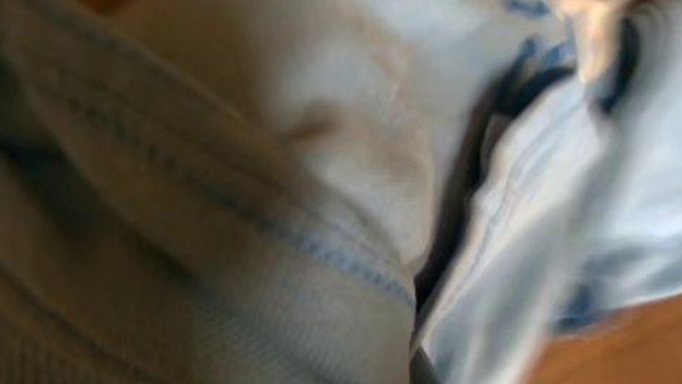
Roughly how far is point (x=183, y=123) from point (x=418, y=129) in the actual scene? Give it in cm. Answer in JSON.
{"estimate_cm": 9.8}
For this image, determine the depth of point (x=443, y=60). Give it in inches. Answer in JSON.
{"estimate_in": 7.5}
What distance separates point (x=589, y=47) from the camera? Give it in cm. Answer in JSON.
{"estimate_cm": 20.3}
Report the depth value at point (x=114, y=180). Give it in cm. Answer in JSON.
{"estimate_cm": 15.2}
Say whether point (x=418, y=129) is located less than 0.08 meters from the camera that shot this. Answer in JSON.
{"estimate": false}
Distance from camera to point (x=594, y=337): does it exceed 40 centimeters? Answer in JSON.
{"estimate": false}
